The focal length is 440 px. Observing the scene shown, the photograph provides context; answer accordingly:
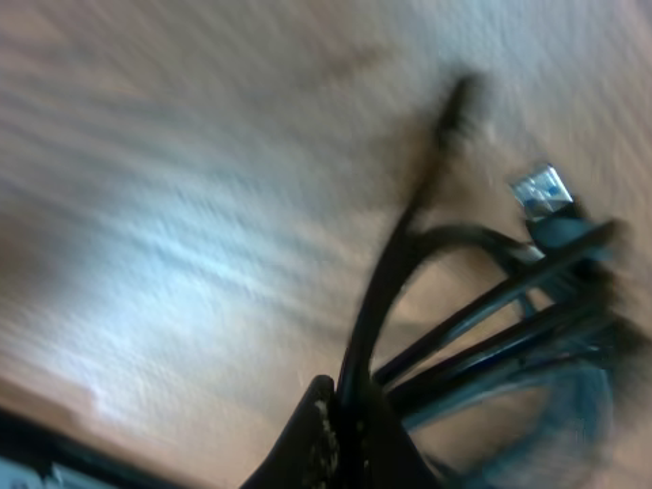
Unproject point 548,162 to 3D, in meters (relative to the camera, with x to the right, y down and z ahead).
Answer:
(0.097, -0.036, 0.186)

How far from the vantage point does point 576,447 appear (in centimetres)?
27.6

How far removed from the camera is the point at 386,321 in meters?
0.229

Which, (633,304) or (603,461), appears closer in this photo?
(633,304)

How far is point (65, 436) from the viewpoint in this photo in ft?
0.891

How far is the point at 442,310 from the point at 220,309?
4.44 inches

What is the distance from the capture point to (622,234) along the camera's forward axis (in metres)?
0.202

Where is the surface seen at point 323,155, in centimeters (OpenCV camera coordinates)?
(-0.1, -3.8, 18.7)

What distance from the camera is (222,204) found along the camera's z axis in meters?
0.199

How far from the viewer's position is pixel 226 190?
196 mm

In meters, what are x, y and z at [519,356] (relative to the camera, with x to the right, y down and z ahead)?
(0.107, 0.062, 0.237)

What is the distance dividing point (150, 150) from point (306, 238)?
0.076 metres

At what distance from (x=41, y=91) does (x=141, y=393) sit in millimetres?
163

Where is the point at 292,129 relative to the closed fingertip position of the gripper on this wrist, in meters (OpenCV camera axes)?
(-0.018, -0.081, 0.087)

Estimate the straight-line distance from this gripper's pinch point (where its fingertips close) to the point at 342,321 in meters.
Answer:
0.134

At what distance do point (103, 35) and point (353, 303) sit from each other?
0.506 ft

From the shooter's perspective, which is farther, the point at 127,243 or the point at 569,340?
the point at 569,340

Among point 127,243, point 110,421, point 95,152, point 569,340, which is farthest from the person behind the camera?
point 110,421

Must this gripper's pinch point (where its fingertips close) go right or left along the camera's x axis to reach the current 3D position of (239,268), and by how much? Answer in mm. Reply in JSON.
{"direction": "left", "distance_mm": 46}

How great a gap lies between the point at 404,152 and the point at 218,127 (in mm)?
77

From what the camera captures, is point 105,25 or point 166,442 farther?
point 166,442

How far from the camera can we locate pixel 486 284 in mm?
216

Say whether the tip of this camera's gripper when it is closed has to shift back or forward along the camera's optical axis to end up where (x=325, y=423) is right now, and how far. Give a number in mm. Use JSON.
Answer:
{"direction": "back", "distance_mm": 23}

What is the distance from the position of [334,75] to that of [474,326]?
142 mm

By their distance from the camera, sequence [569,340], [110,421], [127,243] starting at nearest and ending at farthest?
[127,243]
[569,340]
[110,421]

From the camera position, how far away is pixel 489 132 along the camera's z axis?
0.594 feet

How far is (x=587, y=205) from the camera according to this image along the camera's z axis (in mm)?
195
